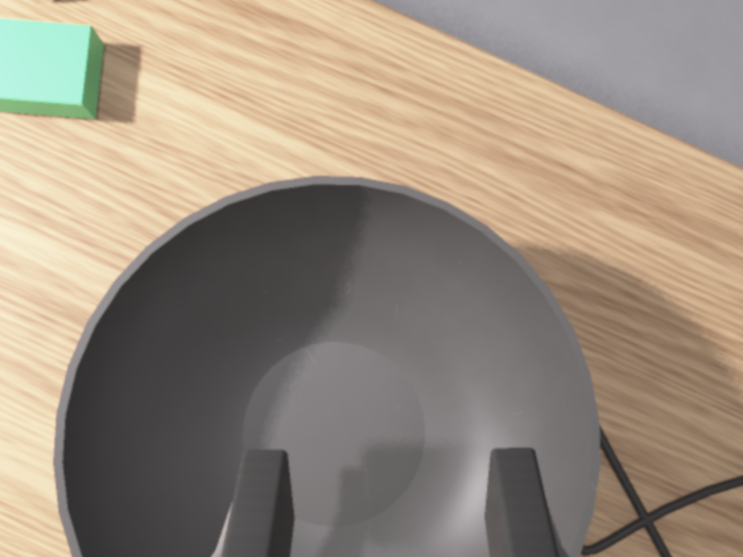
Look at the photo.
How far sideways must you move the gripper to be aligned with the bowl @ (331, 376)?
left: 23 mm
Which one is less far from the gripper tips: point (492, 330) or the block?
point (492, 330)
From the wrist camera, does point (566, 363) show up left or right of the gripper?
right
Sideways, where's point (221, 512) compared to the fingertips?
left: 65 mm
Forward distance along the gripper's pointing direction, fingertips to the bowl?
144 mm
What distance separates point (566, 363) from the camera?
272 mm
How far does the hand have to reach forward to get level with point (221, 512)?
106 mm
